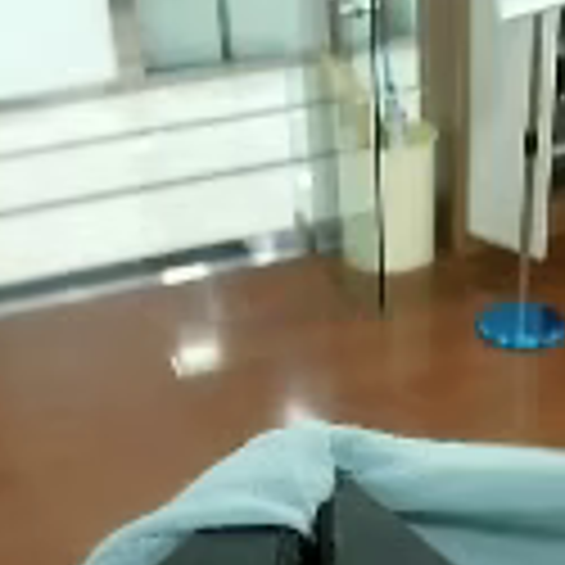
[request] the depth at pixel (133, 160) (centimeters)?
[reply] It's 335 centimeters away.
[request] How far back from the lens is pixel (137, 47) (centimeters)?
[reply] 325 centimeters.
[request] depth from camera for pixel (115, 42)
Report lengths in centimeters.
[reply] 322 centimeters.
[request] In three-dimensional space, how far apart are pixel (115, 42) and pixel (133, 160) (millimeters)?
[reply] Straight line: 351 millimeters.
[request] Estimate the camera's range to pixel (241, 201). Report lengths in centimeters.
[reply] It's 350 centimeters away.
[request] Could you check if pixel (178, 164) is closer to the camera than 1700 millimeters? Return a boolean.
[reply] false
